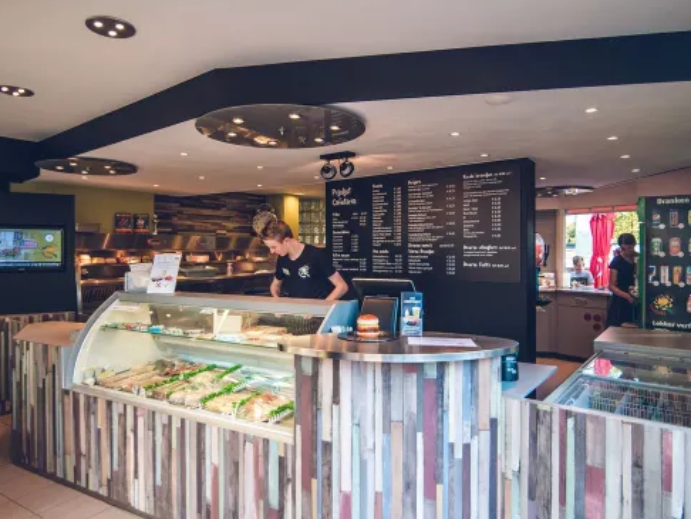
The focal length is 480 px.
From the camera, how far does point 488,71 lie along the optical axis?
2.92 m

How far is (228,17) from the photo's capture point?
252 cm

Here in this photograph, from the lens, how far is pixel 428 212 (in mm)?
5877

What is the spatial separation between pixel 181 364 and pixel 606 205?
722 cm

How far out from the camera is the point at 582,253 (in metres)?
8.79

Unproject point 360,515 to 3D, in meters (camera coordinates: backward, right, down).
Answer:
(-2.20, 0.07, 1.17)

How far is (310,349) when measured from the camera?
2.16 meters

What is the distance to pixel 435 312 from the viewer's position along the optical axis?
5874 mm

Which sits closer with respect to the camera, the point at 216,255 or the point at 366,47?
the point at 366,47

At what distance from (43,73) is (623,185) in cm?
771

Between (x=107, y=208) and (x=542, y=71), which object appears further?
(x=107, y=208)

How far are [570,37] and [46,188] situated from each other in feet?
23.2

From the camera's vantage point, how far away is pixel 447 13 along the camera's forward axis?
249 centimetres

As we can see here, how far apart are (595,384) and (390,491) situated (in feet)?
3.72

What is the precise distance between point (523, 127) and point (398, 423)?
266 cm

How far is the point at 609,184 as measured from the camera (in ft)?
23.2

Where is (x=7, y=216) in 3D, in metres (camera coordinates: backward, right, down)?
(-5.12, -3.62, -0.46)

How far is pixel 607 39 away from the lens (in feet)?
9.11

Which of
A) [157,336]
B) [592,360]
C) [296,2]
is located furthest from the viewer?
[157,336]

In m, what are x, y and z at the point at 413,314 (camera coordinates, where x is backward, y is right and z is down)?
(-2.54, 0.35, 0.29)

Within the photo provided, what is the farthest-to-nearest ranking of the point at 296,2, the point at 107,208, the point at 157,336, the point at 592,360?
the point at 107,208 → the point at 157,336 → the point at 592,360 → the point at 296,2

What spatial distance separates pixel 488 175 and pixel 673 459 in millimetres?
4044
